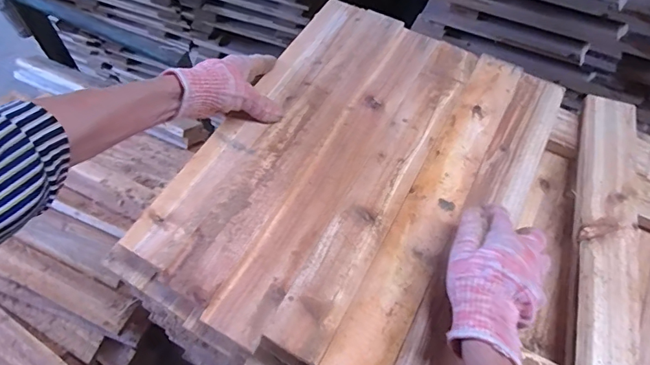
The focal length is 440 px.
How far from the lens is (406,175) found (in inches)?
20.59

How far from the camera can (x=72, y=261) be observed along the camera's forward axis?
32.39 inches

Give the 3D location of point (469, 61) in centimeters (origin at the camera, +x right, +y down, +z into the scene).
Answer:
(20.5, -17.1, 62.4)

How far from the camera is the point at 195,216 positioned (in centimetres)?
48.3

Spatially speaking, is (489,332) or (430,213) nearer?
(489,332)

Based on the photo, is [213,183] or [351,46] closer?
[213,183]

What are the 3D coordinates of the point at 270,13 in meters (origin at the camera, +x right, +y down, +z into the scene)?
(-0.177, -0.554, 1.437)

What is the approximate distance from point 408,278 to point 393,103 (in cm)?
24.0

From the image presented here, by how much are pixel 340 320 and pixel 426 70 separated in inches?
14.52

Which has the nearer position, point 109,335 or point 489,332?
point 489,332

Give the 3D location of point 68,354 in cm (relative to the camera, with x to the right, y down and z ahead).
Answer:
(-48.8, 32.8, 82.3)

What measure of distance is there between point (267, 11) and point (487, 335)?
4.336 feet

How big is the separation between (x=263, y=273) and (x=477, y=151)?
301 mm

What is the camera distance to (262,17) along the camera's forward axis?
4.804ft

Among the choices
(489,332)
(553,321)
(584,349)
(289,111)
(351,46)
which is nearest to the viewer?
(489,332)

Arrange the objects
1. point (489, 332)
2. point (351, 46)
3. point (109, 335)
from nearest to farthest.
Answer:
point (489, 332)
point (351, 46)
point (109, 335)

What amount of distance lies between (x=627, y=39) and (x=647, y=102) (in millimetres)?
179

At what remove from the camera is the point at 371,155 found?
53.4cm

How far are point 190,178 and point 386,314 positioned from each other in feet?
0.88

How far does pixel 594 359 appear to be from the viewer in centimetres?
42.4

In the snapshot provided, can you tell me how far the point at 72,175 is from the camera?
2.686 feet

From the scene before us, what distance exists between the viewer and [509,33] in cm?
94.4

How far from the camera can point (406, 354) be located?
0.42 metres
